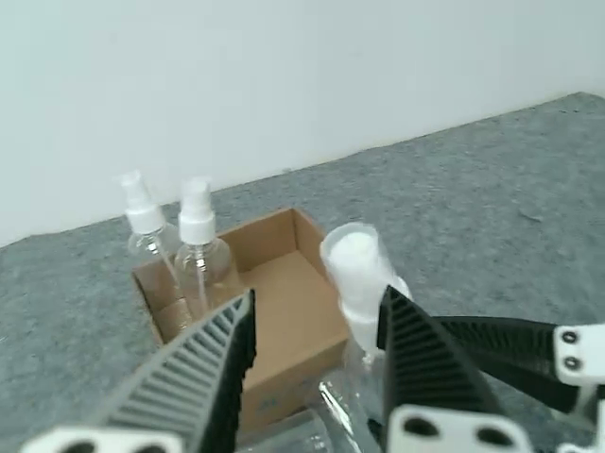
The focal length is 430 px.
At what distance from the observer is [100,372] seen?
38.5cm

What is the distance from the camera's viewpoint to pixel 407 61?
2.094 feet

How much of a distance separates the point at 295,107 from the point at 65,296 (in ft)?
1.255

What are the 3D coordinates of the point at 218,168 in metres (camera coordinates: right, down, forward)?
(-0.121, -0.092, 0.624)

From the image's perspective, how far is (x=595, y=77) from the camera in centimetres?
78.5

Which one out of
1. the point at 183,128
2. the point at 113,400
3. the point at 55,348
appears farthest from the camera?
the point at 183,128

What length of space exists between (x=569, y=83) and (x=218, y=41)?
2.106 feet

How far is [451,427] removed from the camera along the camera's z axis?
79 millimetres

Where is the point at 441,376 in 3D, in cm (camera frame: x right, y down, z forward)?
(3.2, 3.3, 9.6)

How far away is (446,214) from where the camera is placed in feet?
1.742

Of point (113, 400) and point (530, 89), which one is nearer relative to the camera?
point (113, 400)

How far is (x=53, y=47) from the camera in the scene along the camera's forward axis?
1.515ft

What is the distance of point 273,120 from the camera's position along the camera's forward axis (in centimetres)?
61.4

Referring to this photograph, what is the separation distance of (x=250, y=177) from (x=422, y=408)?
58.5cm

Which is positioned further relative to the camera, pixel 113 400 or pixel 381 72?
pixel 381 72

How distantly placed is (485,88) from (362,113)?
228mm

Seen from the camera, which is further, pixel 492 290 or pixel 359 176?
pixel 359 176

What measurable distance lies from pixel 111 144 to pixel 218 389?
0.531 meters

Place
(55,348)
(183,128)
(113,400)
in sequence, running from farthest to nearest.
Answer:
(183,128)
(55,348)
(113,400)

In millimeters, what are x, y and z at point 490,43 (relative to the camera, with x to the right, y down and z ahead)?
(295, -294, 669)

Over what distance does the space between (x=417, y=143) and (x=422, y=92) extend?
0.090 meters

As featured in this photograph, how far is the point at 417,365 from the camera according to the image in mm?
98

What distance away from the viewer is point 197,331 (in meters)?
0.106
